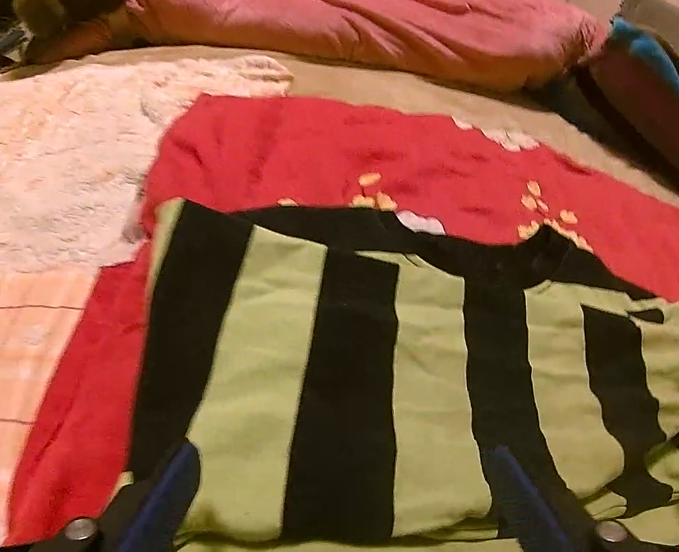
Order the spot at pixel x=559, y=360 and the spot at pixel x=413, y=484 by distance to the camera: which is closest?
the spot at pixel x=413, y=484
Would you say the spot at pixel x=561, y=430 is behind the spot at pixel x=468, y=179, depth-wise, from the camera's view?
no
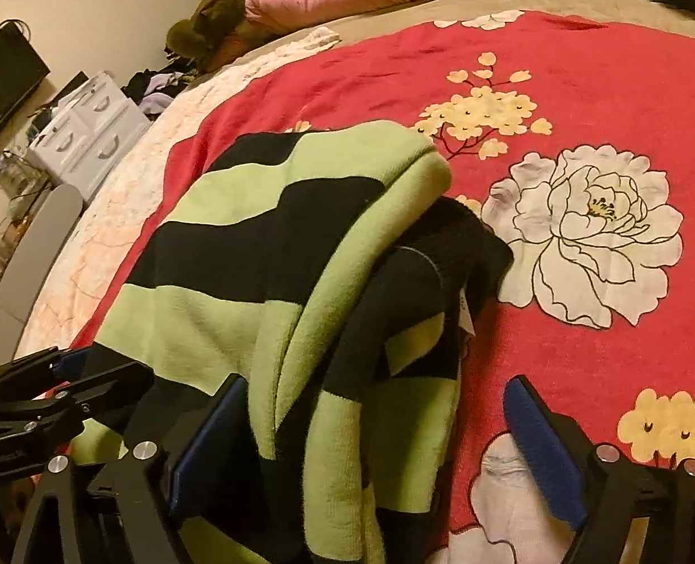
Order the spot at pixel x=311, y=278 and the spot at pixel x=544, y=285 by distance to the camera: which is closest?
the spot at pixel x=311, y=278
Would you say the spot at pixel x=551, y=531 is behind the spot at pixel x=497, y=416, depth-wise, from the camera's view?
no
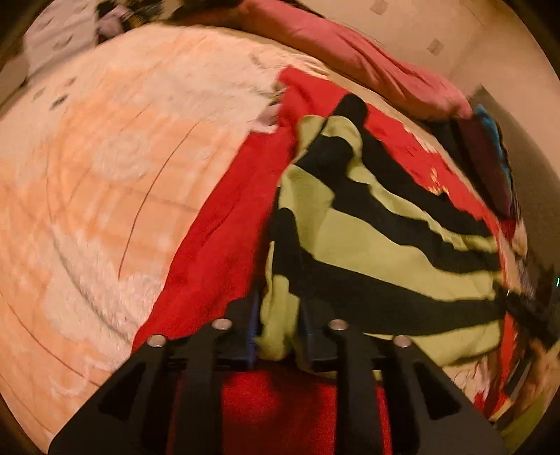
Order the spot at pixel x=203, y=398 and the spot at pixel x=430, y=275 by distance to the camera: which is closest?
the spot at pixel x=203, y=398
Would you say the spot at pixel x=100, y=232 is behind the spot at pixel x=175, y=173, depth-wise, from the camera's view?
no
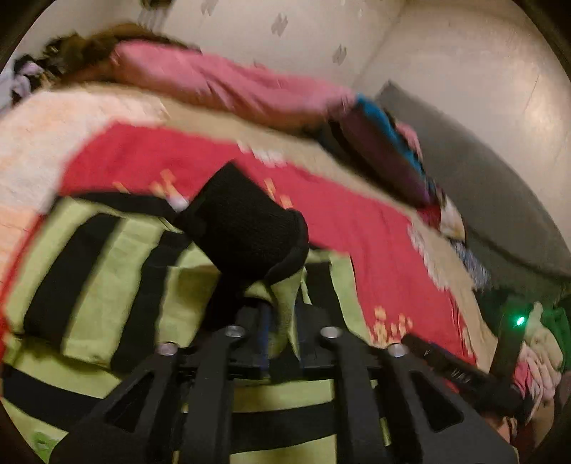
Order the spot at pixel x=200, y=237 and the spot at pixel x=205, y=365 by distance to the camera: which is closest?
the spot at pixel x=205, y=365
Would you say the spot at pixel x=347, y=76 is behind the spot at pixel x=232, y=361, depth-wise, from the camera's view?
yes
